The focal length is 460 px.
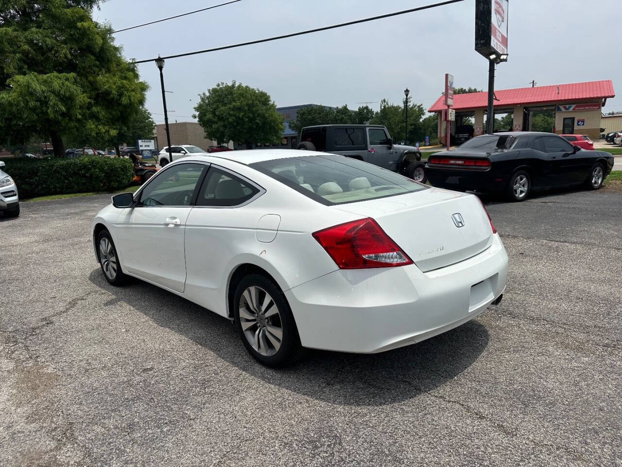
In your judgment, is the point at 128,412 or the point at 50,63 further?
the point at 50,63

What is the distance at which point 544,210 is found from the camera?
9156 mm

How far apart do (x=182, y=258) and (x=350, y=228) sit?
68.5 inches

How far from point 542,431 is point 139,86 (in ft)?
65.8

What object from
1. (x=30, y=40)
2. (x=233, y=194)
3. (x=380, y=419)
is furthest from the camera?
(x=30, y=40)

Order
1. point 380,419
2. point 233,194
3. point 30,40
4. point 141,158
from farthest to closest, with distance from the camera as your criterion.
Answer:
point 141,158, point 30,40, point 233,194, point 380,419

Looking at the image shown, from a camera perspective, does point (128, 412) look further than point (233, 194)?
No

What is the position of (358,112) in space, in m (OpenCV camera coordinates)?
(7.64, -19.56, 74.75)

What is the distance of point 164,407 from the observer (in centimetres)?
282

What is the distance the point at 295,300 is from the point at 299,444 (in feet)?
2.63

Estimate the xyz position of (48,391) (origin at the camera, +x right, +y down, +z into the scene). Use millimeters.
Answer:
(-1743, 1050, 3074)

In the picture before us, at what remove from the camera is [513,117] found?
4722 centimetres

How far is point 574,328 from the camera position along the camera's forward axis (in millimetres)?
3699

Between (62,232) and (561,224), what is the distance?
362 inches

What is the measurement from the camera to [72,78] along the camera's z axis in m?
16.4

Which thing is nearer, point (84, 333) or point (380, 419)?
point (380, 419)

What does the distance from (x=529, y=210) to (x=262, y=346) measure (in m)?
7.71

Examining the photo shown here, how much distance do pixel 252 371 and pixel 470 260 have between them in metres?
1.66

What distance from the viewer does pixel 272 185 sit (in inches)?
129

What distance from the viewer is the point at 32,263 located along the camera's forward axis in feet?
21.9

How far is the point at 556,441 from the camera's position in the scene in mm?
2350

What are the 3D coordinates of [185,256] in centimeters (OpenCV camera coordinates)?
(-102, 19, 379)

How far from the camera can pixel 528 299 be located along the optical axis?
4375 mm
